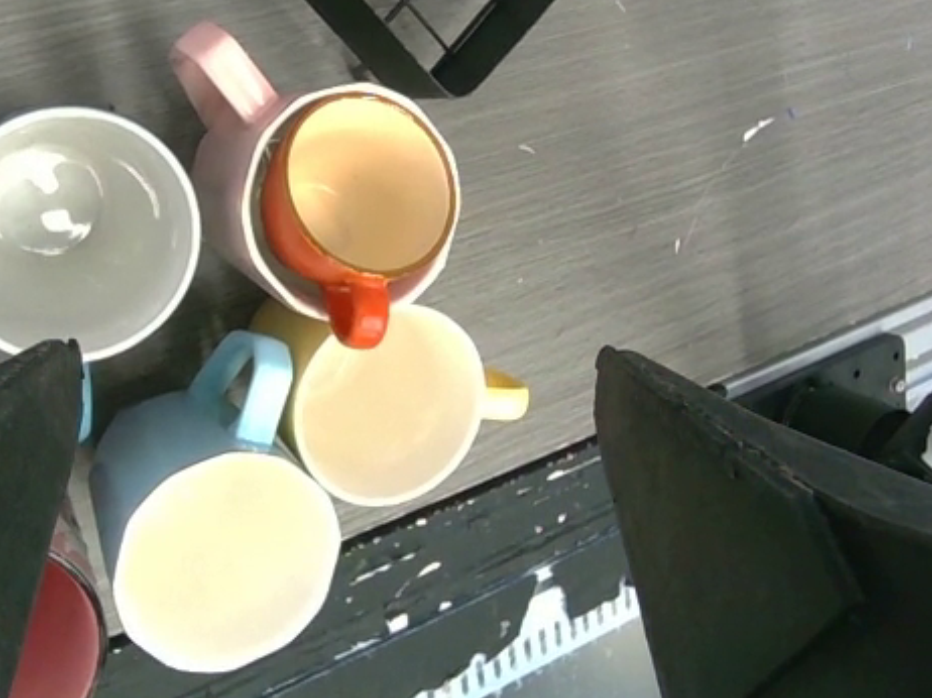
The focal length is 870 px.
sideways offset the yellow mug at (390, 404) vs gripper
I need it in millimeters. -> Something like 18 millimeters to the right.
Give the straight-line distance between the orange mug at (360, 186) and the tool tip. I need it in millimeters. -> My estimate: 148 millimeters.
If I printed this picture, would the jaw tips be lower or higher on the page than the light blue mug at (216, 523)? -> In the picture, the jaw tips appear higher than the light blue mug at (216, 523).
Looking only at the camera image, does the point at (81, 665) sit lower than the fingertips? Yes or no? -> Yes.
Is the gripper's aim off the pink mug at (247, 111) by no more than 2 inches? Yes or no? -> No
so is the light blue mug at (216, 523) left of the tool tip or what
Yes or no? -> Yes
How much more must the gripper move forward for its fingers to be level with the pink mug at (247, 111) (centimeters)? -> About 14.4 centimeters along the axis.
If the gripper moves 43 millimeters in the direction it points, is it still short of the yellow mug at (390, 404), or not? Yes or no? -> Yes
